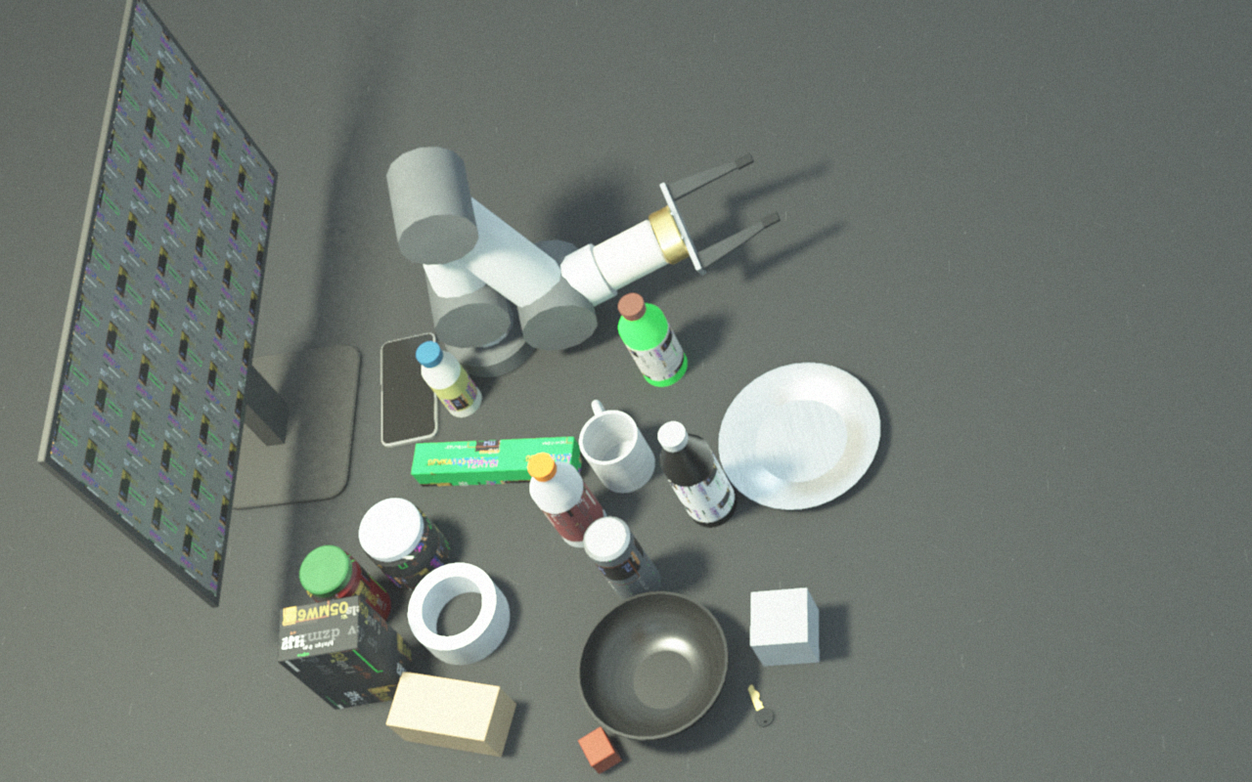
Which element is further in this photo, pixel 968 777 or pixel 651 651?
pixel 651 651

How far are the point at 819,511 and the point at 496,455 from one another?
39.7 cm

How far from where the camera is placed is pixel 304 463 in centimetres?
245.8

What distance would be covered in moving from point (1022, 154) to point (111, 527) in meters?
1.233

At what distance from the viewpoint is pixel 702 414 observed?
2336 millimetres

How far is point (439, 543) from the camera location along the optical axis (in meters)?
2.310

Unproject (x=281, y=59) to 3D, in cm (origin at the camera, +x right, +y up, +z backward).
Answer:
(-49.5, 47.7, -282.7)

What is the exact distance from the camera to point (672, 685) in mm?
2175

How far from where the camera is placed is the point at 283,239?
266.0cm

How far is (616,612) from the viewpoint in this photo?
2.194 metres

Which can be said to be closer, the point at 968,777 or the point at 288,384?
the point at 968,777

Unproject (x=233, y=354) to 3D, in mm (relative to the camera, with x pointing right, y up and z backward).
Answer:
(-469, 44, -2351)

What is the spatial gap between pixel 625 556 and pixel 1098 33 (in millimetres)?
905

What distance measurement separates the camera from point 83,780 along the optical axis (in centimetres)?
234.0

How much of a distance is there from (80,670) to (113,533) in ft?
0.605

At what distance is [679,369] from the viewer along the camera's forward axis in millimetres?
2358

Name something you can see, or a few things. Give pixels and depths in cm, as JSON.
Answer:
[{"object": "bowl", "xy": [652, 666], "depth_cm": 219.3}, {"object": "block", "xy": [600, 750], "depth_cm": 213.5}]
